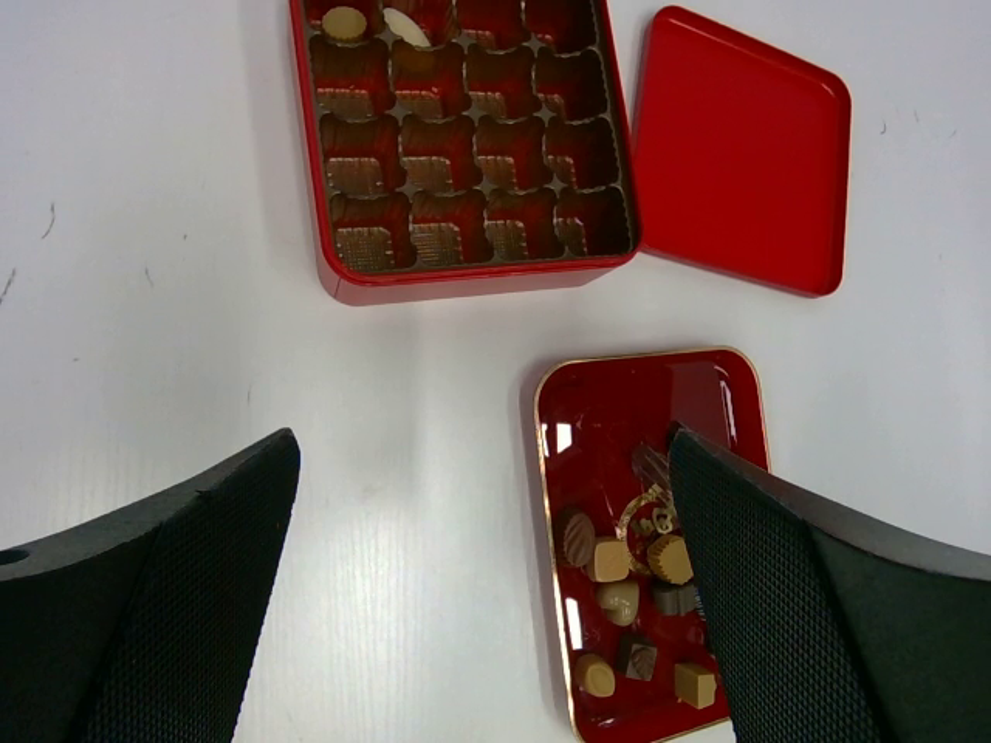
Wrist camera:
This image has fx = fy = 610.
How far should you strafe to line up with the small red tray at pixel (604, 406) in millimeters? right: 75 mm
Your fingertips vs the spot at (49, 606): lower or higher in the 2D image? higher
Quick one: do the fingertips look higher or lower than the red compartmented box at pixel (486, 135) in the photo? lower
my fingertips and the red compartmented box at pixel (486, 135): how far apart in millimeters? 266 mm
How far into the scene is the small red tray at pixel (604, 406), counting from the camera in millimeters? 396 mm
